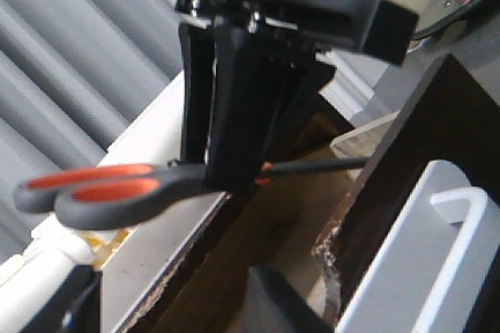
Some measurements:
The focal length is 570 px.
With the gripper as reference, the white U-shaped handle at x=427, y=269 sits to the right.
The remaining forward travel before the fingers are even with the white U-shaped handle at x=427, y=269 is 10.0 cm.
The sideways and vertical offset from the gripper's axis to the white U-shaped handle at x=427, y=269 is 10.5 cm right and 5.7 cm down.
